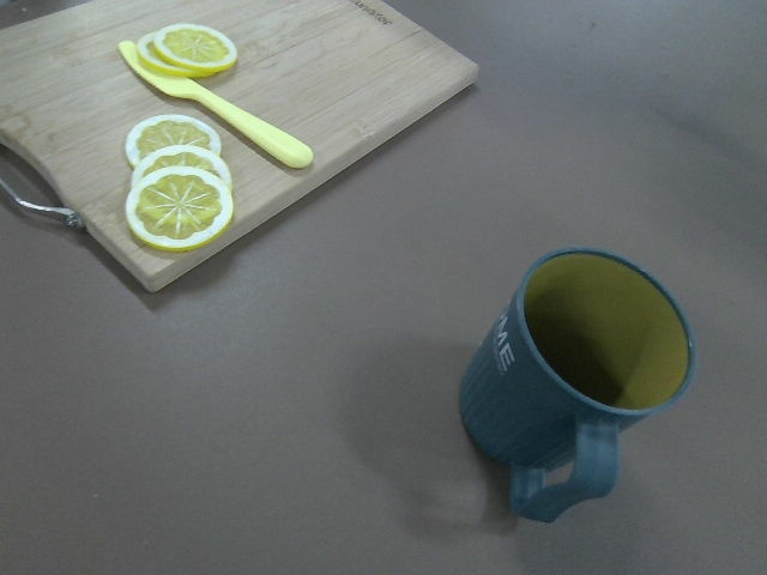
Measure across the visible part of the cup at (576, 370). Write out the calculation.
True size ≈ 11.7 cm
Endpoints: (507, 462), (649, 274)
Size in pixels = sqrt((649 - 507)^2 + (462 - 274)^2) = 236 px
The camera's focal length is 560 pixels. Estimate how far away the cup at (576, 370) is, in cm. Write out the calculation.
Depth = focal length * true size / size in pixels = 560 * 11.7 / 236 = 27.8 cm
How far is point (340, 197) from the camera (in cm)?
38.4
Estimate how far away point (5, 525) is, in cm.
24.0
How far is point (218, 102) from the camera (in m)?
0.38
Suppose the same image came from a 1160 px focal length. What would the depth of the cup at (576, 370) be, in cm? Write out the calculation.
Depth = focal length * true size / size in pixels = 1160 * 11.7 / 236 = 57.5 cm
